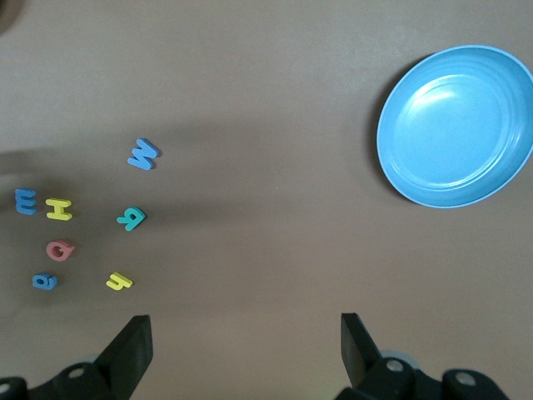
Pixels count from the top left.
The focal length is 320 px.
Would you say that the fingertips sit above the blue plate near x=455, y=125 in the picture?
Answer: nope
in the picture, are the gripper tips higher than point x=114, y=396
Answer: yep
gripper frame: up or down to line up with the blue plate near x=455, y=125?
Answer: up
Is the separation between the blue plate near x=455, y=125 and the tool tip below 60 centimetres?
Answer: yep
